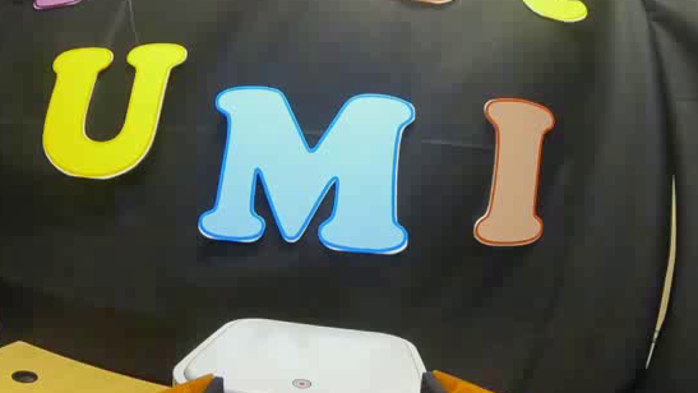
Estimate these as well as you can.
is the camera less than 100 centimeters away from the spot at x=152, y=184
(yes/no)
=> yes
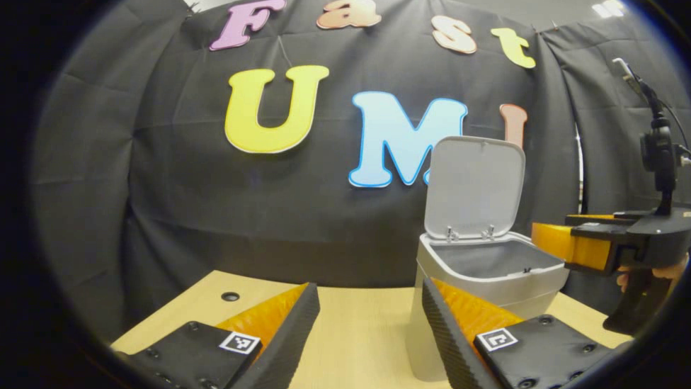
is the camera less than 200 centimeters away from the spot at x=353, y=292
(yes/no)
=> yes
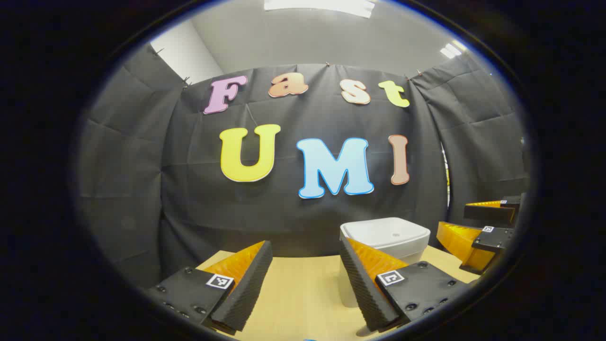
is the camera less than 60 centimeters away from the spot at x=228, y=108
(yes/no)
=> no
